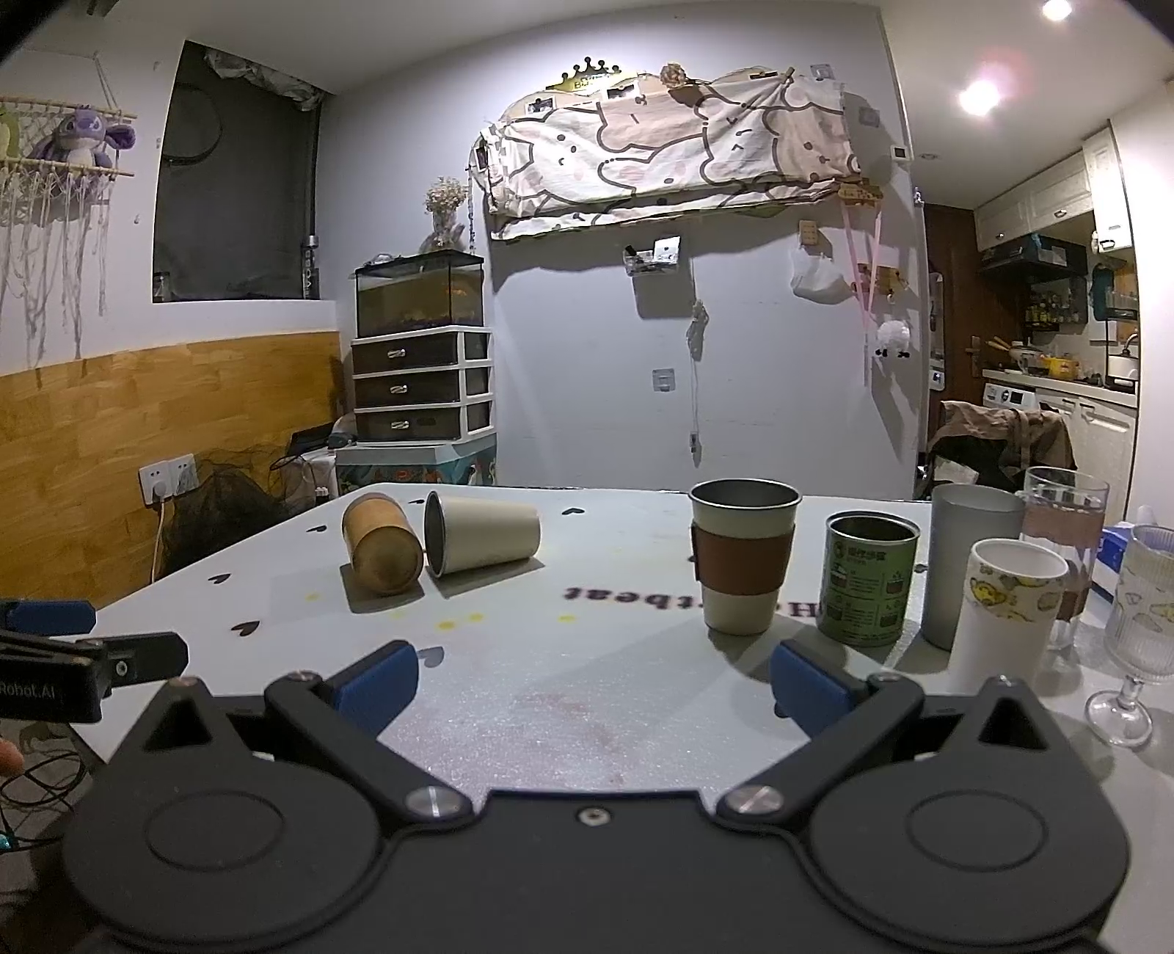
How wide does the sleeved cup at [742, 566] measure?
Around 7.0 centimeters
The sleeved cup at [742, 566] length?
Around 12.0 centimeters
Figure out whether the cream cup at [480, 541] or the white printed cup at [1009, 613] is nearer the camera.
The white printed cup
So which is further, the wooden cup at [381, 551] or the green tin at [869, 588]?
The wooden cup
How far is the grey tumbler at [952, 557] from me, looking through this camera?
Around 32.0 centimeters
